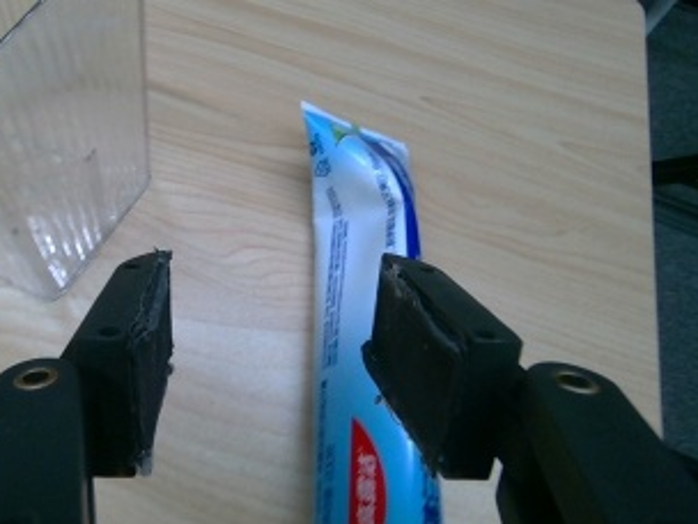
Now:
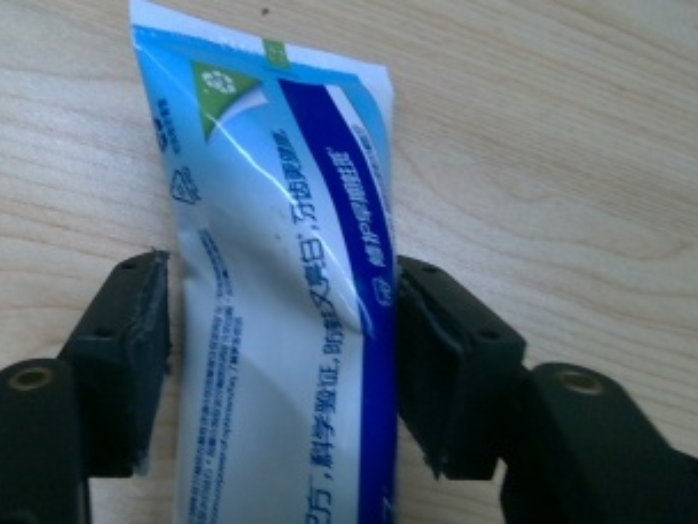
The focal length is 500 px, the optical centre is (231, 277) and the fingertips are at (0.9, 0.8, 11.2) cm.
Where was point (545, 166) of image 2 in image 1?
[486, 193]
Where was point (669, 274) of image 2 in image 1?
[557, 243]
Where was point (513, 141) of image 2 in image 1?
[470, 182]
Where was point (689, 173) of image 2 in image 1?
[562, 201]
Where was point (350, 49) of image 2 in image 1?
[387, 135]
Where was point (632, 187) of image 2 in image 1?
[532, 205]
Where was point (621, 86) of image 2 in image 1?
[522, 163]
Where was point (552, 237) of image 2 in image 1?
[494, 223]
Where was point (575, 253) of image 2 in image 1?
[505, 231]
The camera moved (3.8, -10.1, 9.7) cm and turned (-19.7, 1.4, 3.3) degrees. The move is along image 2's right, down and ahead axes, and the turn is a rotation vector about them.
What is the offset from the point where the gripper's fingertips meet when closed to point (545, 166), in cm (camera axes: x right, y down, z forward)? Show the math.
Match in image 1: (486, 193)
Lens distortion: small
Without the rotation = (486, 193) rotated by (19.7, -1.4, -3.3) degrees = (493, -17)
Shift in y = -17 − 166 = -183 px
Pixels from centre = -17 − 277 = -294 px
Depth = (focal length × move down − pixels from centre × move ahead) ÷ shift = (500 × (-10.1) − (-294) × 9.7) ÷ (-183) = (-5050 − (-2851.8)) ÷ (-183) = -2198.2 ÷ (-183) = 12.0 cm
Right of the camera = (x − centre x) × depth ÷ focal length = (545 − 231) × 12.0 ÷ 500 = 7.5 cm
Down from the camera = (y − centre y) × depth ÷ focal length = (166 − 277) × 12.0 ÷ 500 = -2.7 cm
Offset = (right, down, depth) − fingertips = (7.5, -2.7, 12.0) − (0.9, 0.8, 11.2) = (6.6, -3.5, 0.8) cm
Between the fingers? no
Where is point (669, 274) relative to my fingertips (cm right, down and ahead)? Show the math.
Match in image 1: (557, 243)
Lens distortion: small
Without the rotation = (557, 243) rotated by (19.7, -1.4, -3.3) degrees = (562, 40)
Shift in y = 40 − 274 = -234 px
Pixels from centre = 40 − 277 = -237 px
Depth = (focal length × move down − pixels from centre × move ahead) ÷ shift = (500 × (-10.1) − (-237) × 9.7) ÷ (-234) = (-5050 − (-2298.9)) ÷ (-234) = -2751.1 ÷ (-234) = 11.8 cm
Right of the camera = (x − centre x) × depth ÷ focal length = (669 − 231) × 11.8 ÷ 500 = 10.3 cm
Down from the camera = (y − centre y) × depth ÷ focal length = (274 − 277) × 11.8 ÷ 500 = -0.1 cm
Offset = (right, down, depth) − fingertips = (10.3, -0.1, 11.8) − (0.9, 0.8, 11.2) = (9.4, -0.9, 0.6) cm
Between the fingers? no
